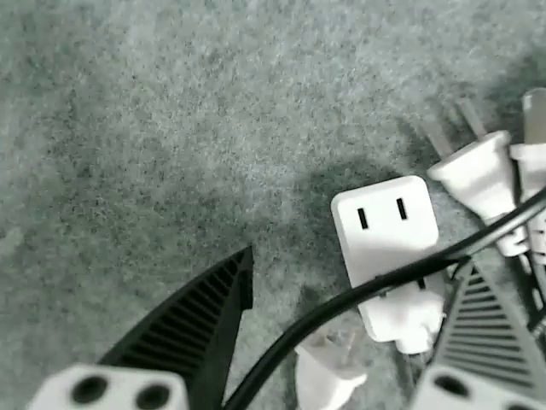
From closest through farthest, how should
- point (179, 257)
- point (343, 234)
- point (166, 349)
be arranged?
point (166, 349) → point (343, 234) → point (179, 257)

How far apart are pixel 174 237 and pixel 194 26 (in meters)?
0.079

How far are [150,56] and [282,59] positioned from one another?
5.0 cm

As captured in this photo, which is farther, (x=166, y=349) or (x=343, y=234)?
(x=343, y=234)

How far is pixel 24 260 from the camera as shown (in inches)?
6.18

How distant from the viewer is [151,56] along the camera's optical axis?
0.479ft

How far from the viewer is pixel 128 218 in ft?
0.489

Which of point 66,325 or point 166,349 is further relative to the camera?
point 66,325

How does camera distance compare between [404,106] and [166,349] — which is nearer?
[166,349]

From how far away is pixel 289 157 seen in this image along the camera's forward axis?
13.9 cm

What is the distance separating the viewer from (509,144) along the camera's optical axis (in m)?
0.121

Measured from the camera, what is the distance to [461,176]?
0.400 ft

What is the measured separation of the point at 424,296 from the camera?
11.8 centimetres

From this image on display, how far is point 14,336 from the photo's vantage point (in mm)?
159

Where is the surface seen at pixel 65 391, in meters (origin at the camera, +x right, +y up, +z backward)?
(-0.037, -0.033, -0.069)

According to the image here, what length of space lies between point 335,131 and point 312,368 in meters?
0.080

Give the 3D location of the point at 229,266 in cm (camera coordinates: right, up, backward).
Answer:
(-1.4, -1.9, -12.1)

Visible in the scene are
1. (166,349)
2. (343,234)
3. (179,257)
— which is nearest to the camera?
(166,349)

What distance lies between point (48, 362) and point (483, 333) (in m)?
0.159

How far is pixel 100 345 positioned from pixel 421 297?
121 millimetres

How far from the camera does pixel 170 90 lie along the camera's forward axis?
0.145m

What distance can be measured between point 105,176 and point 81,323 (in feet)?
0.193

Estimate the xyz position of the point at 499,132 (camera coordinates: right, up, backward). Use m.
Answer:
(0.071, 0.023, -0.122)
